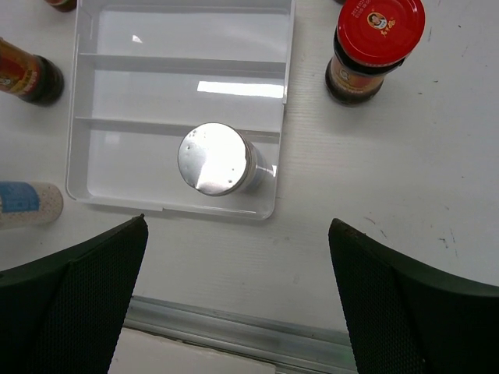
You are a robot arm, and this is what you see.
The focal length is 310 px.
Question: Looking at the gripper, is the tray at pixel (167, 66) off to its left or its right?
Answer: left

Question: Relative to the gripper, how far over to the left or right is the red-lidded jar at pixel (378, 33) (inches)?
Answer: right by 4.2 inches

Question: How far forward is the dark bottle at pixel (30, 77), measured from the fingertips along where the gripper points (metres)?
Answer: 0.268 metres

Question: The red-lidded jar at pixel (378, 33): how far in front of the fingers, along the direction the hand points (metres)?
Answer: 0.168 metres

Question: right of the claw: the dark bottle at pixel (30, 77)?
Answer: nope

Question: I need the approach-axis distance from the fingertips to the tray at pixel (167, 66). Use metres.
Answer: 0.297 metres

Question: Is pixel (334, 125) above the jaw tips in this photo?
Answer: yep

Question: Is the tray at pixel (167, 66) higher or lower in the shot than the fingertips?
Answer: higher

